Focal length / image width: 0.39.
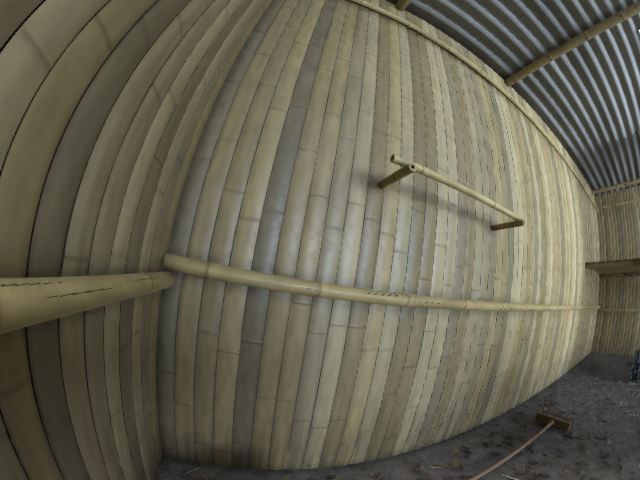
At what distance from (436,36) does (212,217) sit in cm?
182.5

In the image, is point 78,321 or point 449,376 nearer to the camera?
point 78,321

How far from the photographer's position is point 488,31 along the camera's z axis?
41.51 inches

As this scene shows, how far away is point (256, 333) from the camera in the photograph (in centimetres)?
68.6

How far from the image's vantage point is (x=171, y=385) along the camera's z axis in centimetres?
58.4

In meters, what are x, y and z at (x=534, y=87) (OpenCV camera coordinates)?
(1.940, -1.379, 1.331)

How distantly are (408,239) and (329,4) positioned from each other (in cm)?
132.7

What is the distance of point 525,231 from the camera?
1.17 metres

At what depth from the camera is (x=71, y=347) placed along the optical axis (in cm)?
19.5

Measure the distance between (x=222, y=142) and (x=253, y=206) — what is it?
24.0 centimetres

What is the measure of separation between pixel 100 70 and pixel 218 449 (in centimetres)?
102.3

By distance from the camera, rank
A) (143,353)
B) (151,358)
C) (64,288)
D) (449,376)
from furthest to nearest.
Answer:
(449,376)
(151,358)
(143,353)
(64,288)

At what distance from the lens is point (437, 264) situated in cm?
90.8

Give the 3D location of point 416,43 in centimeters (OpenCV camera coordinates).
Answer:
(58.0, -118.0, 108.2)

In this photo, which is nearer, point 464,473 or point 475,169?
point 464,473

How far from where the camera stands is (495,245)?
1.05 m

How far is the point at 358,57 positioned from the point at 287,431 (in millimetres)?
1545

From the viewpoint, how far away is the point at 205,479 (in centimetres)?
48.1

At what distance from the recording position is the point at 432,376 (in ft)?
2.81

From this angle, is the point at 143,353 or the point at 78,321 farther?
the point at 143,353

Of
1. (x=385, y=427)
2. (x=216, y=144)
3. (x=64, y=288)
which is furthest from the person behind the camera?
(x=385, y=427)

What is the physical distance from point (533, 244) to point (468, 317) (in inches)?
32.85

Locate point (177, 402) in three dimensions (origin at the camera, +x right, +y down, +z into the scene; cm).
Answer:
(-45.3, 51.7, 57.9)
